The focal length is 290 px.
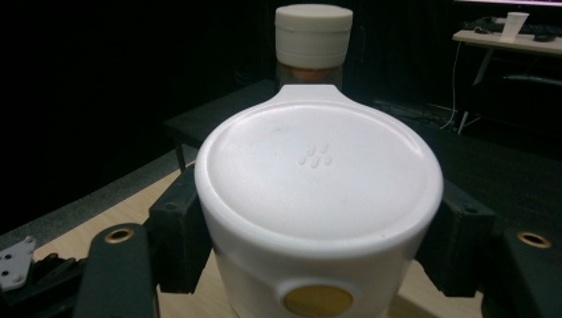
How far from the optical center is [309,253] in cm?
6.0

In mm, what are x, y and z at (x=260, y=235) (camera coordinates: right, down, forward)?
(-4, 16, 62)

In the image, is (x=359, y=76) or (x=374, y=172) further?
(x=359, y=76)

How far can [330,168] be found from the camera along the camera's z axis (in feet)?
0.254

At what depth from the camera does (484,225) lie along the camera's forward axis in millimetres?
73

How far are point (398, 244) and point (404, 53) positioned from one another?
8.325 feet

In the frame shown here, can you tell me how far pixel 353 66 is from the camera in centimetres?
194.4

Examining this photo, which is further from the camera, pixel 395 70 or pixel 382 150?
pixel 395 70

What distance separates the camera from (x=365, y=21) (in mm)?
1874

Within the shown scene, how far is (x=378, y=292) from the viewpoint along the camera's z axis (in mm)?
71

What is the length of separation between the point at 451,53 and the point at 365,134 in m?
2.455

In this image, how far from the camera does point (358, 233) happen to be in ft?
0.204

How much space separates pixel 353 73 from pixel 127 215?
1794mm

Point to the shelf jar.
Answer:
(313,40)

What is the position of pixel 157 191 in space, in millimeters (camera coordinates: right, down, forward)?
(-257, 66, 600)

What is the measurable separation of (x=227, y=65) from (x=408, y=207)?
5.840ft

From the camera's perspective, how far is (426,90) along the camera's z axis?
89.60 inches

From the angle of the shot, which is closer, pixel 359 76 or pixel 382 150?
pixel 382 150
